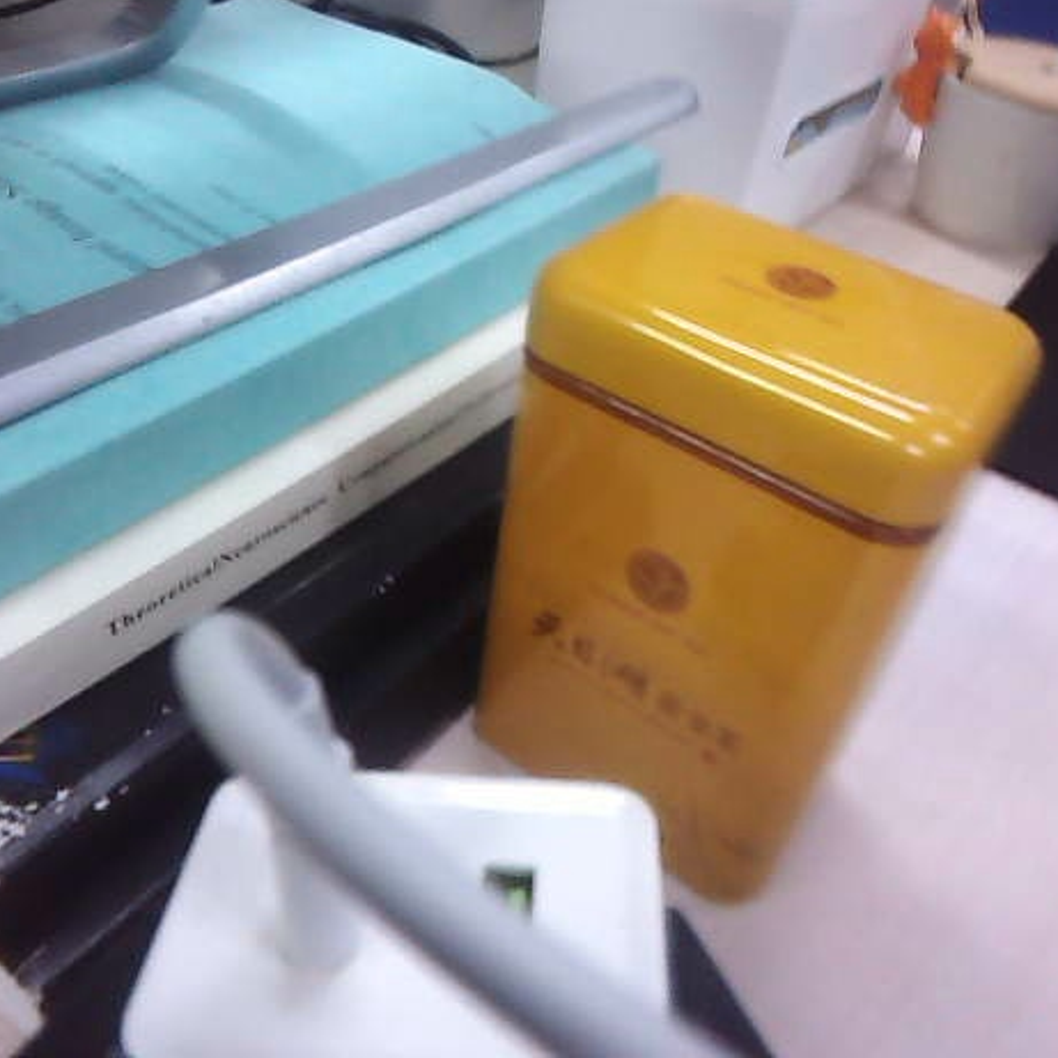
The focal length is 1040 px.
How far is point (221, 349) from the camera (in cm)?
22.0
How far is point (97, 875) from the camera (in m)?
0.193
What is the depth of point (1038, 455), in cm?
39.2
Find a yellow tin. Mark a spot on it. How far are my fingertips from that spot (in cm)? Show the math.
Where the fingertips would meet: at (413, 927), depth ≈ 9.5 cm
Yellow tin: at (758, 421), depth ≈ 17.0 cm
Ahead = object depth − fingertip depth = 17.0 − 9.5 = 7.5 cm
Right of the fingertips ≈ 4.9 cm
Down from the fingertips ≈ -5.2 cm
Straight-line distance = √(ahead² + right² + down²) = √(7.5² + 4.9² + (-5.2)²) = 10.4 cm
